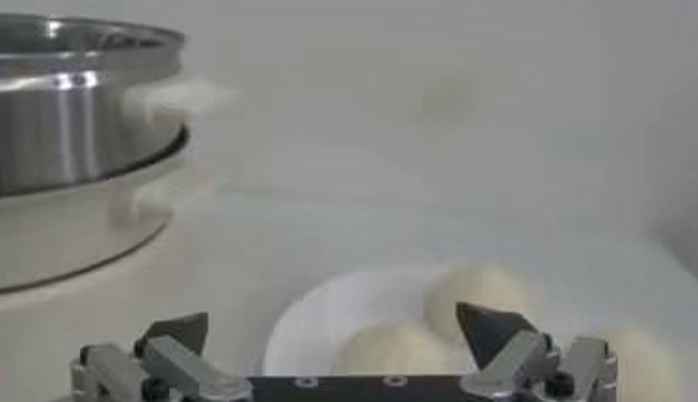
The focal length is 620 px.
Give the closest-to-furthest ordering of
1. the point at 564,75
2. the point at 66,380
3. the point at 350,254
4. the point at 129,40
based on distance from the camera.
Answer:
the point at 66,380 < the point at 129,40 < the point at 350,254 < the point at 564,75

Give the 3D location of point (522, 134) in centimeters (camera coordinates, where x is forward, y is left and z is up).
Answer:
(74.8, -20.5, 8.0)

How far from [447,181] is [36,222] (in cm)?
53.2

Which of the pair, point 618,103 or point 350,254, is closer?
point 350,254

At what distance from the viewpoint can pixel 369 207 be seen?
76.4 centimetres

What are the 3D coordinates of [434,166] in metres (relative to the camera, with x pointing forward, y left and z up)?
(0.769, -0.104, 0.043)

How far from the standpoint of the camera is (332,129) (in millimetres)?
760

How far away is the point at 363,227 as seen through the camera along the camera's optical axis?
70.4 centimetres

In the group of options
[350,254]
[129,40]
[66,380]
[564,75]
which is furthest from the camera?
[564,75]

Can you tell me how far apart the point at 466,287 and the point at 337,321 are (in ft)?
0.392

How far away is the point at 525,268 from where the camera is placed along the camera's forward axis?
2.107ft

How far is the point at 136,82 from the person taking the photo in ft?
1.193

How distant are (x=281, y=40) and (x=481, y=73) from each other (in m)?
0.238

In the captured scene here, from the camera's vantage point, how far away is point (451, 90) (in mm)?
736

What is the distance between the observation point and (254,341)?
47.6 centimetres

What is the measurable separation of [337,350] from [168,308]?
0.426ft

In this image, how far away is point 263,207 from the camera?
0.734 meters

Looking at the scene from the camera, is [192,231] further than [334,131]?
No

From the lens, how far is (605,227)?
77.8cm

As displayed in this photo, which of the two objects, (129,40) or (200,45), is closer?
(129,40)

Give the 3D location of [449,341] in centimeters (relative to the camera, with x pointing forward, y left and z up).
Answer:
(47.7, -7.5, -10.6)

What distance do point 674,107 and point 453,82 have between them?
0.253 metres

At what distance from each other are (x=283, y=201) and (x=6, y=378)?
0.435 m
